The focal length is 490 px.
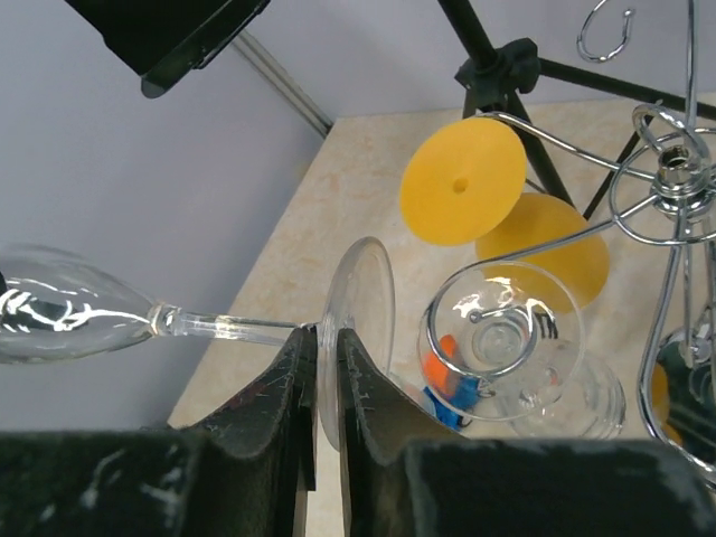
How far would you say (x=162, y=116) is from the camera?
84.4 centimetres

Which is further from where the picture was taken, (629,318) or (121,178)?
(121,178)

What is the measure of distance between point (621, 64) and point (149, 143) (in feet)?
2.389

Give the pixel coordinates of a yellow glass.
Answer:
[463,179]

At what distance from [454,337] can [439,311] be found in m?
0.015

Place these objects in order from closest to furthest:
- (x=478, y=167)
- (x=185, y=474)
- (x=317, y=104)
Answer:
(x=185, y=474)
(x=478, y=167)
(x=317, y=104)

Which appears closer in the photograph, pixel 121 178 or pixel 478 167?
pixel 478 167

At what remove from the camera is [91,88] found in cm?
75.8

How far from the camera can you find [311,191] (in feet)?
3.157

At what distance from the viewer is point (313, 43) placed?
0.836 metres

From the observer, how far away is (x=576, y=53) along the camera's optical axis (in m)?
0.612

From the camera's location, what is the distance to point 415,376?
0.620 m

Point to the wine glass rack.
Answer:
[671, 167]

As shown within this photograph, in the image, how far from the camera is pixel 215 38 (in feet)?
0.980

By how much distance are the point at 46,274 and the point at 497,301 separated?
0.189 m

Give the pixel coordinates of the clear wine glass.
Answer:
(88, 314)

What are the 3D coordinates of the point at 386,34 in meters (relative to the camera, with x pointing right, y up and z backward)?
(0.043, 0.357, -0.738)

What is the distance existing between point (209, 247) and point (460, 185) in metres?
0.764

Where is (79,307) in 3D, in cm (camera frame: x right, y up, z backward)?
(-10.9, -1.5, -18.4)

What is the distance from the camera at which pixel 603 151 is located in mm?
615
